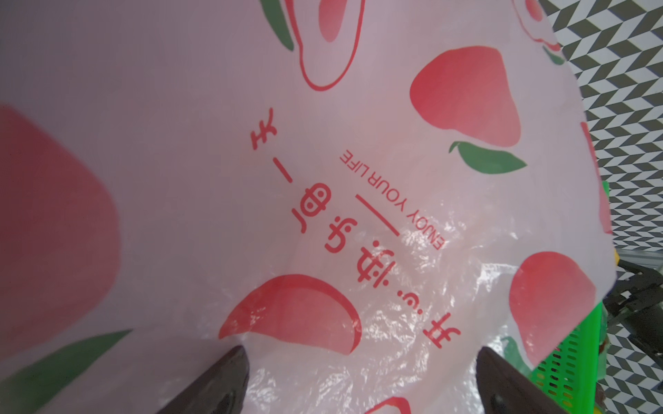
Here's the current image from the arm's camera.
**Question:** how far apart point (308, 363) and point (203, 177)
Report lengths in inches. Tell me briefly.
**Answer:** It's about 3.3 in.

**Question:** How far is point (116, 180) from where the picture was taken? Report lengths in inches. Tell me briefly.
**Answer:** Close to 3.1 in.

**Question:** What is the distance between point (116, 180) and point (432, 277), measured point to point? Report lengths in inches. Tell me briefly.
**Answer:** approx 5.3 in

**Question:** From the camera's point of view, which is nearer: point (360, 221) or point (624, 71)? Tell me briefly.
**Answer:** Closer: point (360, 221)

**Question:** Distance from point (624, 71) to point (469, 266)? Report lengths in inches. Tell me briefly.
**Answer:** Around 18.4 in.

